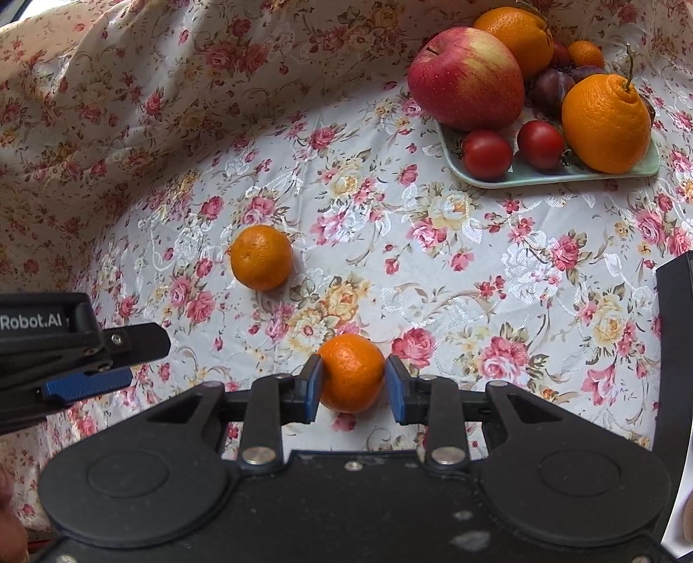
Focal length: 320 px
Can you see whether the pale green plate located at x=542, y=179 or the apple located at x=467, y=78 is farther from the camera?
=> the pale green plate
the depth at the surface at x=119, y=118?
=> around 0.235 m
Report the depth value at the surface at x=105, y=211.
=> around 0.318 m
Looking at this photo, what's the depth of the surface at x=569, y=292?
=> around 0.166 m
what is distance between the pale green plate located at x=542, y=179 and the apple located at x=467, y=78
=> around 0.080 m
